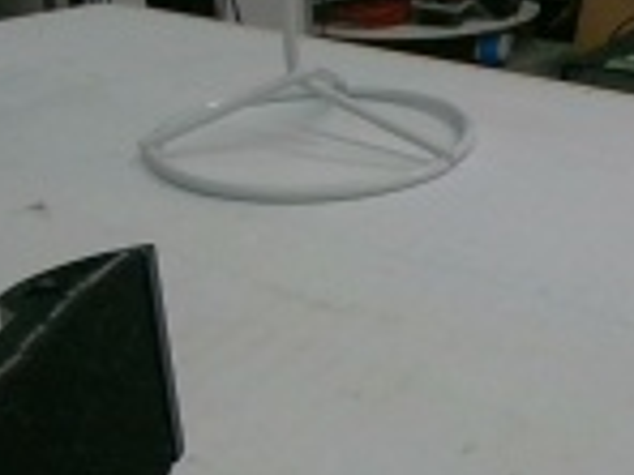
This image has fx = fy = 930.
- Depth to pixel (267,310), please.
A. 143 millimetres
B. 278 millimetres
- B. 278 millimetres
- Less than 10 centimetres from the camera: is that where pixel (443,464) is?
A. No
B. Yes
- A. No
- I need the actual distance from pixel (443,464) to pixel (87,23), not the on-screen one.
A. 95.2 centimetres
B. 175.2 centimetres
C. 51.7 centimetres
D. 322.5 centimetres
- C. 51.7 centimetres
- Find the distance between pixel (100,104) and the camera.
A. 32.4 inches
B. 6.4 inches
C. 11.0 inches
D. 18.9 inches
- D. 18.9 inches
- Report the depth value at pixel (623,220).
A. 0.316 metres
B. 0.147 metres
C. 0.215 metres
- A. 0.316 metres
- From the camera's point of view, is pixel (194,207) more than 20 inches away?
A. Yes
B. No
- B. No
